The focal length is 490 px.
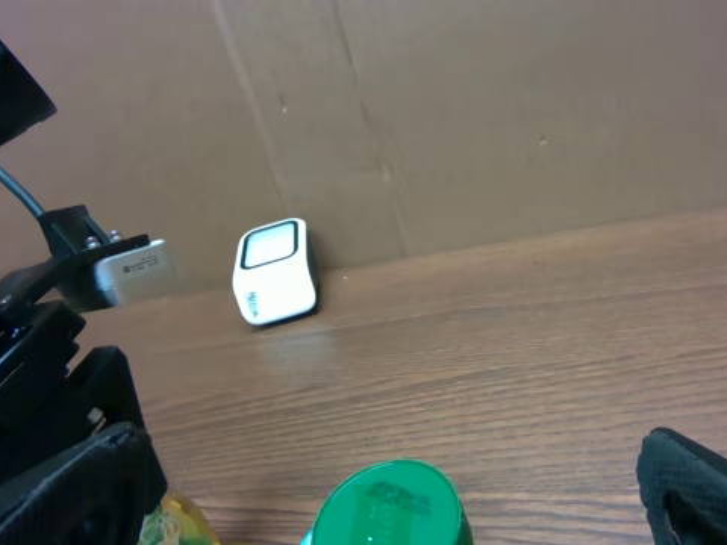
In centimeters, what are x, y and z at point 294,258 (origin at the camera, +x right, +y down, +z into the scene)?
(-7.8, -1.6, 57.4)

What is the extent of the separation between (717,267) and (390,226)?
0.369m

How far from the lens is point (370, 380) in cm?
43.4

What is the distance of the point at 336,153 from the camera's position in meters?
0.619

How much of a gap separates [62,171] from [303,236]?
41.8 cm

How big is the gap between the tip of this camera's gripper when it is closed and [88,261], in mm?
200

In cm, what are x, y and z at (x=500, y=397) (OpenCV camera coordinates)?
(10.4, 9.4, 36.3)

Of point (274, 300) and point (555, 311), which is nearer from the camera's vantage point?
point (555, 311)

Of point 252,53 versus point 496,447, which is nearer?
point 496,447

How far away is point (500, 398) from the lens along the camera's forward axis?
36.1cm

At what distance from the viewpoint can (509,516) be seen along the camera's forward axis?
0.275 metres

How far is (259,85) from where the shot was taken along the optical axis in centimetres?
60.4

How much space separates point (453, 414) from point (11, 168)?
776mm

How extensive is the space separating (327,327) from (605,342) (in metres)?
0.285

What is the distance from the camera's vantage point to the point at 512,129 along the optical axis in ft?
1.801

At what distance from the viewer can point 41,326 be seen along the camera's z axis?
0.194 meters

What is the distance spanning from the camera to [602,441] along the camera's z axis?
29.9cm

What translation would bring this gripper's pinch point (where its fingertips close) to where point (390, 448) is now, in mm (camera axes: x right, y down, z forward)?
(12, 93, 259)

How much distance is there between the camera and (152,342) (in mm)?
650

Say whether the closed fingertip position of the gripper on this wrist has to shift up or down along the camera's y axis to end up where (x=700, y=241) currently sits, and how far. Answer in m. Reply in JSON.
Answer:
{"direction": "up", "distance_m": 0.066}

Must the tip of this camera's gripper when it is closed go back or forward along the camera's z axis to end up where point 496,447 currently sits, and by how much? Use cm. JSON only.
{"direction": "forward", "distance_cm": 22.9}

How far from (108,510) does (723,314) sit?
0.433 meters

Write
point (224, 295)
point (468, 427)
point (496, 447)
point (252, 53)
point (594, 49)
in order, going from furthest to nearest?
point (224, 295) → point (252, 53) → point (594, 49) → point (468, 427) → point (496, 447)

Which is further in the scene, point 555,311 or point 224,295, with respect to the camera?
point 224,295

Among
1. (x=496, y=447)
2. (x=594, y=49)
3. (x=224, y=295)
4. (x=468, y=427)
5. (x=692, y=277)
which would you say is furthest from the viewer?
(x=224, y=295)

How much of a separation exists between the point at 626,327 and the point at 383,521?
28.5 centimetres

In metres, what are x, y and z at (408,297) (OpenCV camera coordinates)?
(0.051, 0.028, 0.552)
